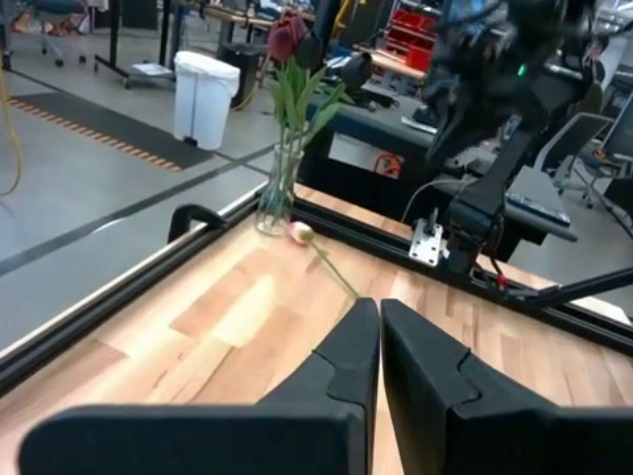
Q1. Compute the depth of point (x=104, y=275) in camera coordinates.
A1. 177.8 cm

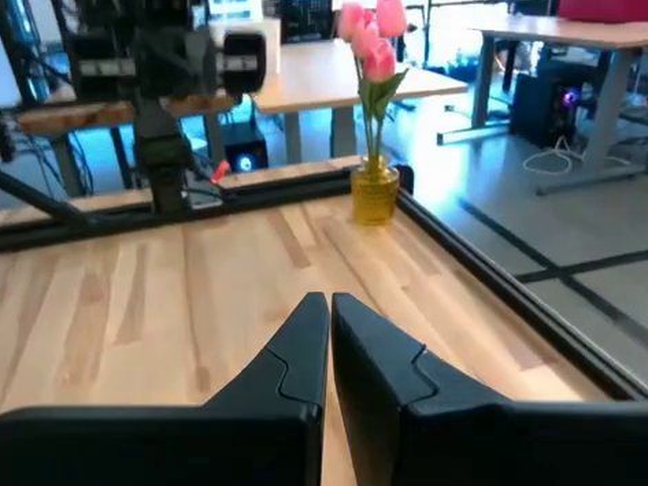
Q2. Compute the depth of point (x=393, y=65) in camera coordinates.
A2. 47.0 cm

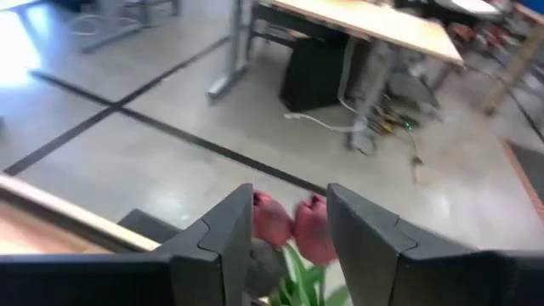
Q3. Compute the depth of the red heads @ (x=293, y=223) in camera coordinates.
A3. 18.7 cm

